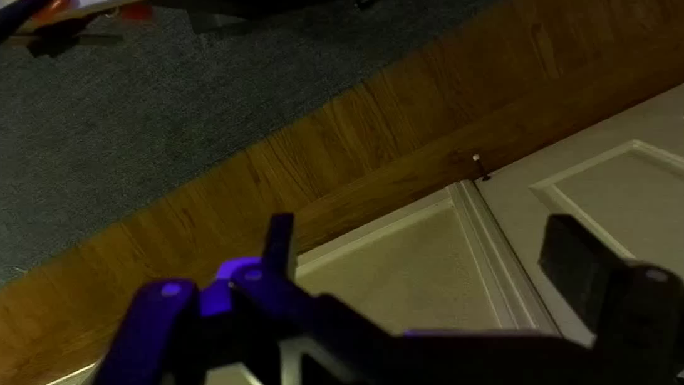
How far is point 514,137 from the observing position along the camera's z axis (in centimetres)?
133.6

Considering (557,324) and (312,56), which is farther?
(312,56)

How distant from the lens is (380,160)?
1401 millimetres

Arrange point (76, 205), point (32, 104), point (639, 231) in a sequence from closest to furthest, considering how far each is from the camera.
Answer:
point (639, 231) < point (32, 104) < point (76, 205)

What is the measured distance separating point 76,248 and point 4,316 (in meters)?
0.48

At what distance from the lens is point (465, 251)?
1004mm

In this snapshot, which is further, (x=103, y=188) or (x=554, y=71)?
(x=103, y=188)

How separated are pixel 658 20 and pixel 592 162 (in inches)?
18.14

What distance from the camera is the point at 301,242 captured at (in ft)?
4.97

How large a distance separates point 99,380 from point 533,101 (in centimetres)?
138.3

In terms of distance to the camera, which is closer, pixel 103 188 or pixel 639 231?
pixel 639 231

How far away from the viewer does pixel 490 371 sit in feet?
0.28

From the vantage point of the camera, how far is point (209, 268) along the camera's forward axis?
1.59 metres

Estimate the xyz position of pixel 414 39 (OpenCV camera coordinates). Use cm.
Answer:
(20.2, -42.6, 128.2)

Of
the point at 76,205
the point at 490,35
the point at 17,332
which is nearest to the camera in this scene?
the point at 490,35

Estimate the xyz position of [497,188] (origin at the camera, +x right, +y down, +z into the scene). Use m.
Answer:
(0.413, -0.011, 1.228)

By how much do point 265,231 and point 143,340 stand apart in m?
1.45

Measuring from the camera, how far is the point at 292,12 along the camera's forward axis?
1.29m

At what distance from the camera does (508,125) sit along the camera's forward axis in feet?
4.36

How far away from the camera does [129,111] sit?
1.43 metres

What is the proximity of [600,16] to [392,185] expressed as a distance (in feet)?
2.34

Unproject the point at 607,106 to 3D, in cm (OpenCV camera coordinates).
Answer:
(73.2, -23.8, 128.2)

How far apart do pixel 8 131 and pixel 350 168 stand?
113.1cm
